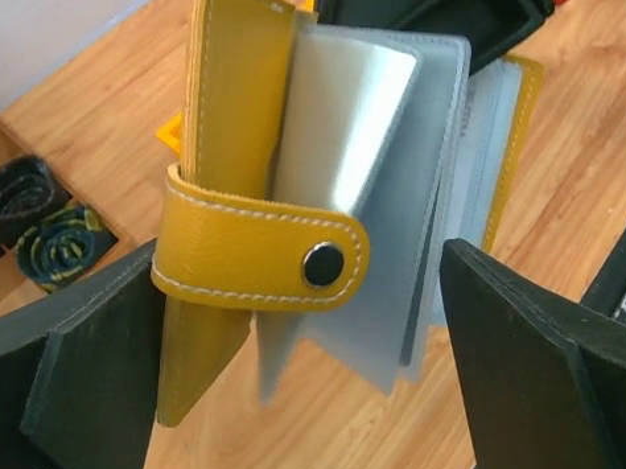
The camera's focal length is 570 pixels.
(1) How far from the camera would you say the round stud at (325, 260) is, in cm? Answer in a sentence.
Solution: The round stud at (325, 260) is at a depth of 11.0 centimetres.
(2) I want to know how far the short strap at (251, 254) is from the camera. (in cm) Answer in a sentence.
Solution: Looking through the camera, the short strap at (251, 254) is about 10.6 centimetres away.
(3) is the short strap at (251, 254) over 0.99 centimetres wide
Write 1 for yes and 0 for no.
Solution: 1
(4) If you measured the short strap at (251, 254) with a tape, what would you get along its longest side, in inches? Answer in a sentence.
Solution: Measured along its longest side, the short strap at (251, 254) is about 1.6 inches.
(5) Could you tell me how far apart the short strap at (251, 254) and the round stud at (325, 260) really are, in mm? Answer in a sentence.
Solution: A straight line from the short strap at (251, 254) to the round stud at (325, 260) would be 15 millimetres long.
